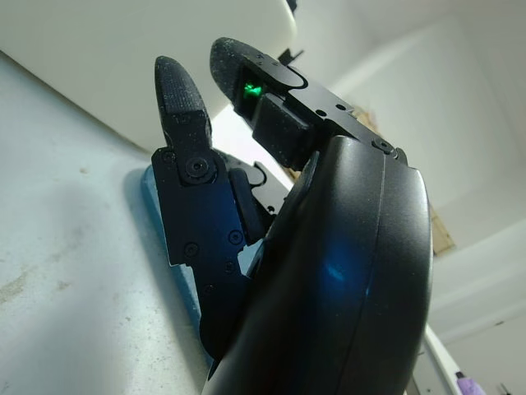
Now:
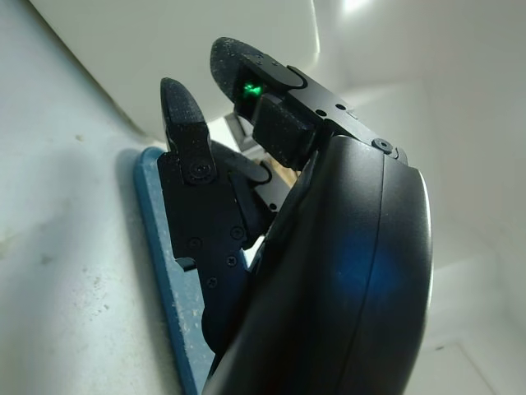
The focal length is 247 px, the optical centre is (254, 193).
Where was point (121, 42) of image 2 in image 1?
[102, 73]
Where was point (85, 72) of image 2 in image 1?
[82, 109]
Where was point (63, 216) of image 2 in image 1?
[75, 244]
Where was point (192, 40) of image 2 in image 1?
[165, 51]
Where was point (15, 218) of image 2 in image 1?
[30, 254]
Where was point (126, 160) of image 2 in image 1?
[133, 180]
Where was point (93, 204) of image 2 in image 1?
[104, 228]
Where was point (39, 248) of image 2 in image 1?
[56, 276]
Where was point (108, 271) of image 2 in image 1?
[127, 285]
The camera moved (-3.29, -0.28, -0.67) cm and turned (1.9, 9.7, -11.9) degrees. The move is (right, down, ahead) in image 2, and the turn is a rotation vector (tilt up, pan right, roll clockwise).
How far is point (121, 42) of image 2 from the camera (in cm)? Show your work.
Same point in image 1: (102, 73)
Lens distortion: small
Corrected for the turn = (102, 73) rotated by (-1.9, -9.7, 11.9) degrees = (73, 33)
Disparity in x = 73 - 121 = -48 px
Pixels from centre = 73 - 254 = -181 px
Depth = (focal length * move right - pixels from centre * move ahead) / disparity = (247 * (-3.29) - (-181) * (-0.67)) / (-48) = (-812.63 - 121.27) / (-48) = -933.9 / (-48) = 19.5 cm
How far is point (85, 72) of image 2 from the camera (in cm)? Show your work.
Same point in image 1: (82, 109)
Lens distortion: small
Corrected for the turn = (82, 109) rotated by (-1.9, -9.7, 11.9) degrees = (39, 64)
Disparity in x = 39 - 85 = -46 px
Pixels from centre = 39 - 254 = -215 px
Depth = (focal length * move right - pixels from centre * move ahead) / disparity = (247 * (-3.29) - (-215) * (-0.67)) / (-46) = (-812.63 - 144.05) / (-46) = -956.68 / (-46) = 20.8 cm
